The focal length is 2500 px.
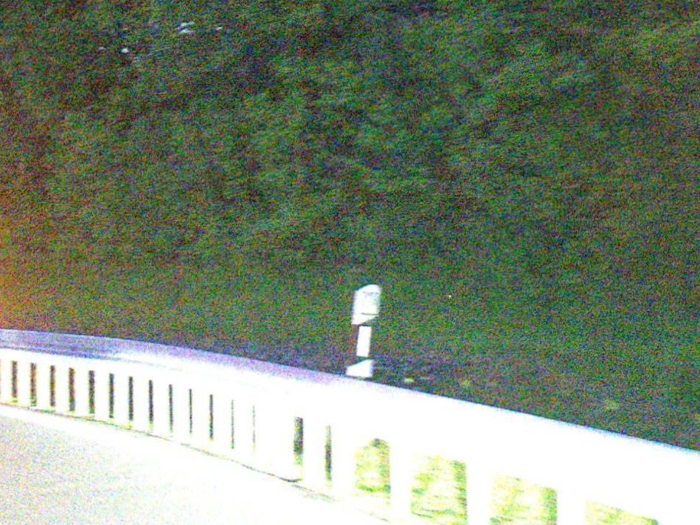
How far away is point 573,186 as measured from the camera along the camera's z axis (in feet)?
71.8

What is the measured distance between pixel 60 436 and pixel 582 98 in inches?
207

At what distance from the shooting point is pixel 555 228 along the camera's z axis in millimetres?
22145

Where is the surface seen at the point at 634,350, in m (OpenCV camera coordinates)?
(2.05, 0.63, 18.15)

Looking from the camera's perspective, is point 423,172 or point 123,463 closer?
point 123,463

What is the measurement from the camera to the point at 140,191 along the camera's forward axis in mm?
32515

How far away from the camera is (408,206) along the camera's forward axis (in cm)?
2646

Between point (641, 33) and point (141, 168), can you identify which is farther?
point (141, 168)

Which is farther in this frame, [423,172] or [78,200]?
[78,200]

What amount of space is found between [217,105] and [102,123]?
3.91m

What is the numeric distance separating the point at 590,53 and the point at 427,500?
8341mm

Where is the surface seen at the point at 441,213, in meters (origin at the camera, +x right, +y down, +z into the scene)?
(0.92, -0.49, 25.32)

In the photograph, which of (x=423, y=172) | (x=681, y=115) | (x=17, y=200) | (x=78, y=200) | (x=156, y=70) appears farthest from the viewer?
(x=17, y=200)

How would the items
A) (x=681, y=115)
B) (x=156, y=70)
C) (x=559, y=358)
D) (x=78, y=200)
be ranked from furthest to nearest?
1. (x=78, y=200)
2. (x=156, y=70)
3. (x=681, y=115)
4. (x=559, y=358)

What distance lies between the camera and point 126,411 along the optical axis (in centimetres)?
2238

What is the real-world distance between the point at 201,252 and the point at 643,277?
11.1m

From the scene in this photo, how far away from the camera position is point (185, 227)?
31516 mm

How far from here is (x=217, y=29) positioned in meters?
30.2

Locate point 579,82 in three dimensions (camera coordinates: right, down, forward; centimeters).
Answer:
(181, -141, 1993)

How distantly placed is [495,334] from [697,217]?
1.82 m

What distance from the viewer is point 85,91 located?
1368 inches

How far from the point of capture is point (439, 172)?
2523 centimetres

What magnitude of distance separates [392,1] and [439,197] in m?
2.62
